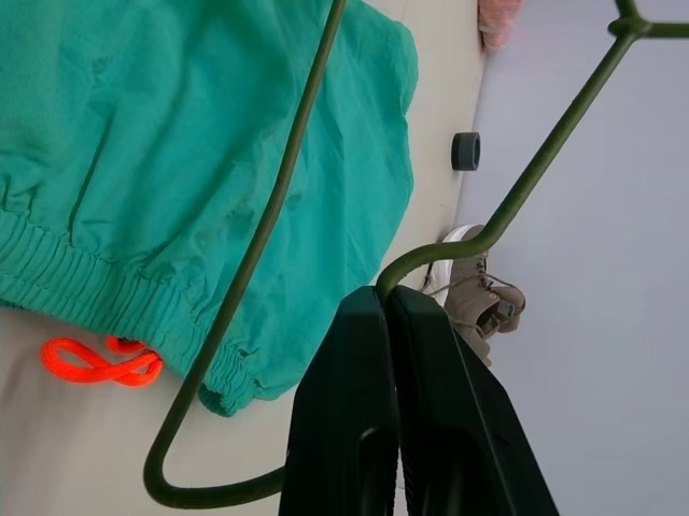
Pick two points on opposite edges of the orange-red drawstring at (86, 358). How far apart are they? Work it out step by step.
Real size: about 4.4 cm
Endpoints: (40, 355), (162, 364)
Size in pixels = sqrt((162 - 40)^2 + (364 - 355)^2) = 122 px
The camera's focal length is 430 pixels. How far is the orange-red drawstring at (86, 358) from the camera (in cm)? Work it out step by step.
Distance = focal length * real size / size in pixels = 430 * 4.4 / 122 = 15.5 cm
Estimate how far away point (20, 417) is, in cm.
15.1
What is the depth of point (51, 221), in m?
0.14
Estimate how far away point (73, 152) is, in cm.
14.5
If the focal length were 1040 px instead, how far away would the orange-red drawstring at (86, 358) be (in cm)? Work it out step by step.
Distance = focal length * real size / size in pixels = 1040 * 4.4 / 122 = 37.5 cm
